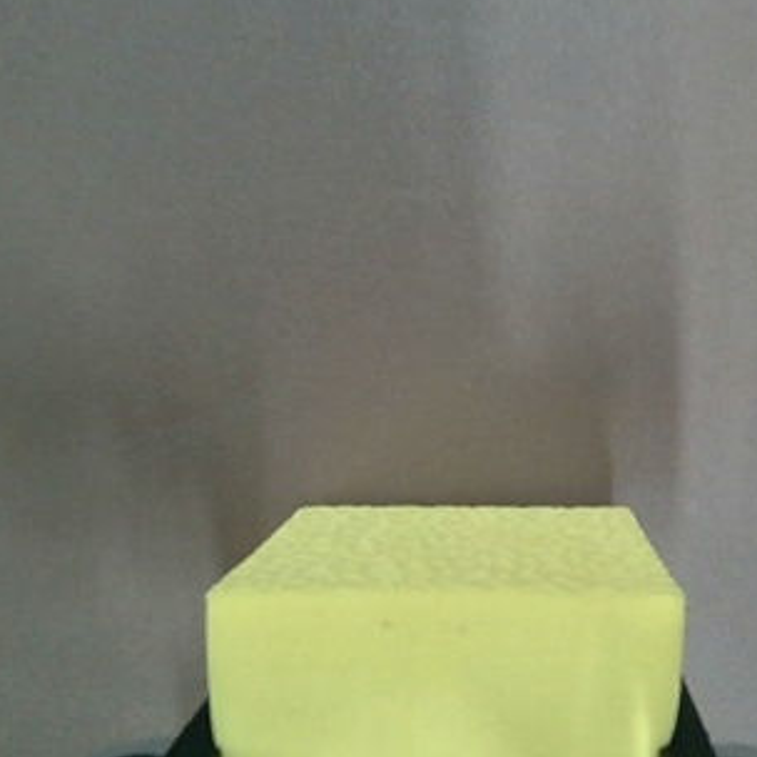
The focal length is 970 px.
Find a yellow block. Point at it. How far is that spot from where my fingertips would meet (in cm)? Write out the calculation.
Where the fingertips would meet: pixel (457, 734), depth ~ 16.4 cm
Yellow block: pixel (446, 681), depth ~ 12.0 cm
Ahead = object depth - fingertip depth = 12.0 - 16.4 = -4.4 cm
Right of the fingertips ~ 0.1 cm
Down from the fingertips ~ -2.3 cm
Distance = sqrt(ahead**2 + right**2 + down**2) = sqrt((-4.4)**2 + 0.1**2 + (-2.3)**2) = 5.0 cm
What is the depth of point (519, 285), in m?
0.179
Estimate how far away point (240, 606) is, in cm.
11.8
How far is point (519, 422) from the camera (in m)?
0.182
